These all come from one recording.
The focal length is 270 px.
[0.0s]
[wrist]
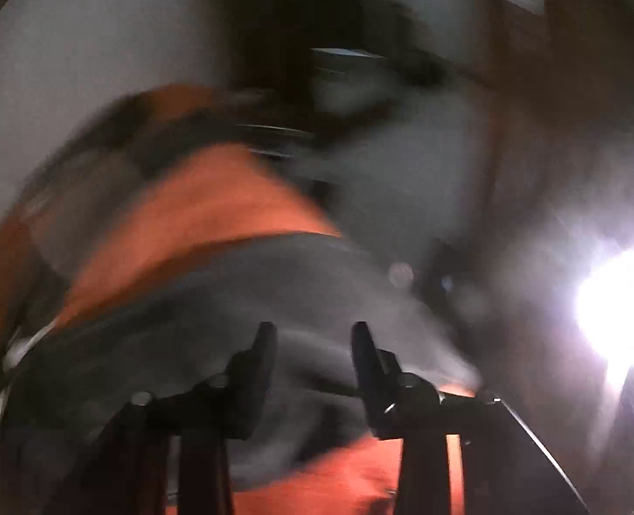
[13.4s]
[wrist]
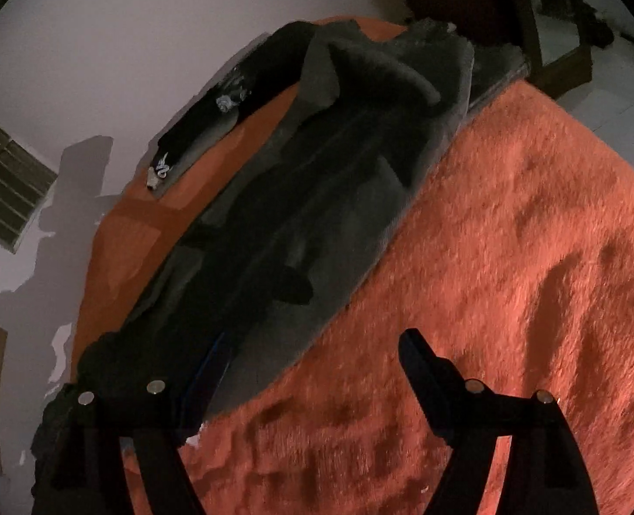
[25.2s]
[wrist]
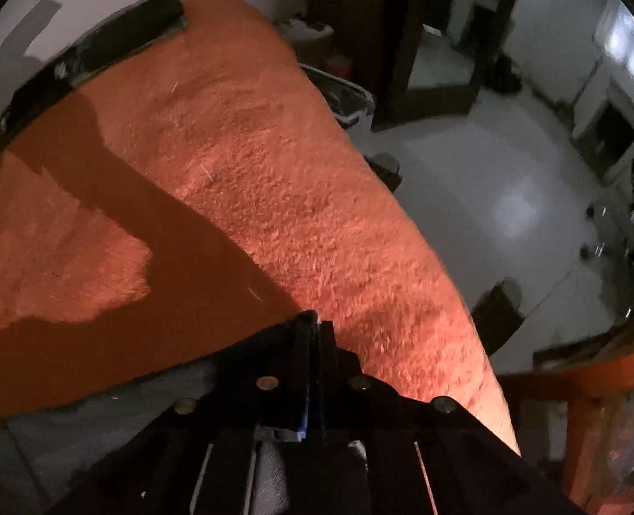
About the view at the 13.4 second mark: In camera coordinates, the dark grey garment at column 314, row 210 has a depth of 213 millimeters.
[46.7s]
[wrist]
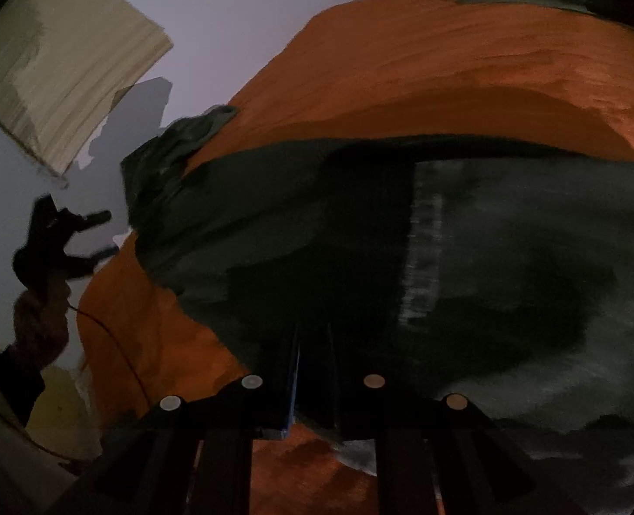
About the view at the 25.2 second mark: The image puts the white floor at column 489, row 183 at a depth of 823 millimeters.
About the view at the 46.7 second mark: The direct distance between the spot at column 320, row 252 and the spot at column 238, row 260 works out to 106 millimeters.
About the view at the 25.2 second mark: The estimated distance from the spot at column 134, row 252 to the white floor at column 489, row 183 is 1051 millimeters.
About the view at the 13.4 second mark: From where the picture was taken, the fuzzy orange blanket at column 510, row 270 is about 120 millimeters away.
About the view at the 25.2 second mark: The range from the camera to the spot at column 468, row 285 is 655 millimeters.
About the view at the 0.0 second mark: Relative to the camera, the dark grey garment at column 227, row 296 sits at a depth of 257 millimeters.
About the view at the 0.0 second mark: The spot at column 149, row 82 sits 913 millimeters from the camera.
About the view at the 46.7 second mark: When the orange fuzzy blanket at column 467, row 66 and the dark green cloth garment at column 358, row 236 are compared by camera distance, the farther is the orange fuzzy blanket.
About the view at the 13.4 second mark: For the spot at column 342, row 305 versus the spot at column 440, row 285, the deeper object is the spot at column 342, row 305.
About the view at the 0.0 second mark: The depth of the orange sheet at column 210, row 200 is 349 millimeters.
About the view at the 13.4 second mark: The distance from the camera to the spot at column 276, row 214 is 239 millimeters.
